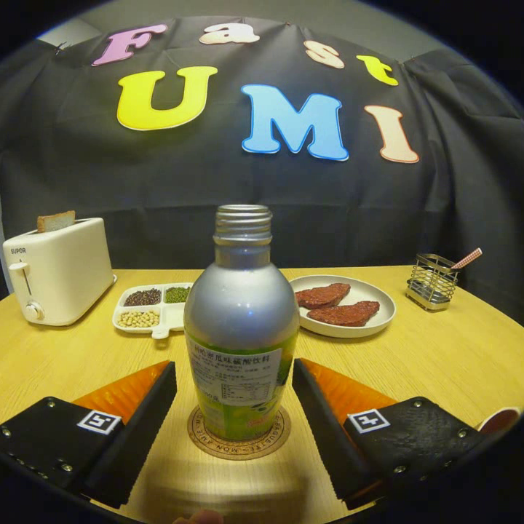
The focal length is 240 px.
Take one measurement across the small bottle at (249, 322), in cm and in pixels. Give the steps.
Actual size ≈ 5.4 cm
Edge pixels: (184, 322), (298, 322)
Apparent size = 298 − 184 = 114 px
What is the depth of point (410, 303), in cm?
40.2
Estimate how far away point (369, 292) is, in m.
0.403
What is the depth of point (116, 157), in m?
0.539
